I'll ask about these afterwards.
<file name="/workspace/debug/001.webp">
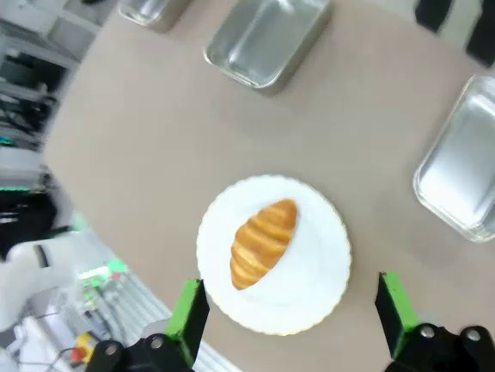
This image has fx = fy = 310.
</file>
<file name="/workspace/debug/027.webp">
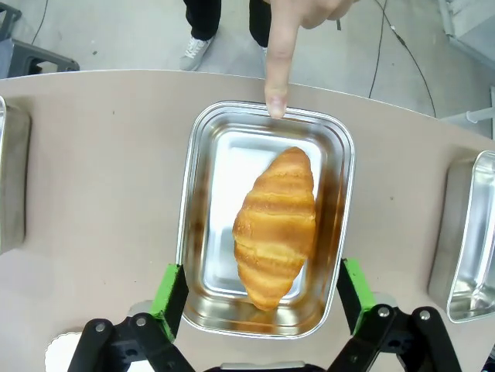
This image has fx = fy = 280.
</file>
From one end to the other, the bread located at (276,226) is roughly 134 mm.
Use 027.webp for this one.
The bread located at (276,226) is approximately 68 mm in width.
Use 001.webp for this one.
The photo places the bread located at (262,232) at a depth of 401 mm.
